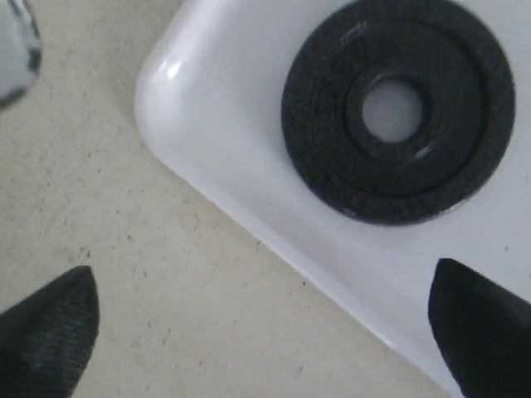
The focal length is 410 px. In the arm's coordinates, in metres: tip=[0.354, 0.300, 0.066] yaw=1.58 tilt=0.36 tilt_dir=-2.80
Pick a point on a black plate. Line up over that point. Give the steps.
Black plate: pixel (397, 109)
Going straight down, the gripper lands at: (277, 249)
Error right in the picture ≈ 0.050 m
Error up in the picture ≈ 0.064 m
Picture right, in the arm's axes = (cos(yaw), sin(yaw)) = (cos(1.58), sin(1.58)) = (-0.009, 1.000)
Picture up, in the arm's axes = (-sin(yaw), cos(yaw)) = (-1.000, -0.009)
Move = error right * picture right + error up * picture up = 0.050 * (-0.009, 1.000) + 0.064 * (-1.000, -0.009) = (-0.064, 0.049) m
New position = tip + move = (0.354, 0.300) + (-0.064, 0.049) = (0.290, 0.349) m
Length of the move = sqrt((-0.064)^2 + 0.049^2) = 0.081 m
Lined up already (within 0.02 m)? 0.081 >= 0.02, so no
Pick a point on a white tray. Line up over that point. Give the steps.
White tray: pixel (241, 133)
Going straight down, the gripper lands at: (277, 249)
Error right in the picture ≈ -0.019 m
Error up in the picture ≈ 0.052 m
Picture right, in the arm's axes = (cos(yaw), sin(yaw)) = (cos(1.58), sin(1.58)) = (-0.009, 1.000)
Picture up, in the arm's axes = (-sin(yaw), cos(yaw)) = (-1.000, -0.009)
Move = error right * picture right + error up * picture up = -0.019 * (-0.009, 1.000) + 0.052 * (-1.000, -0.009) = (-0.052, -0.019) m
New position = tip + move = (0.354, 0.300) + (-0.052, -0.019) = (0.302, 0.281) m
Length of the move = sqrt((-0.052)^2 + (-0.019)^2) = 0.055 m
Lined up already (within 0.02 m)? 0.055 >= 0.02, so no
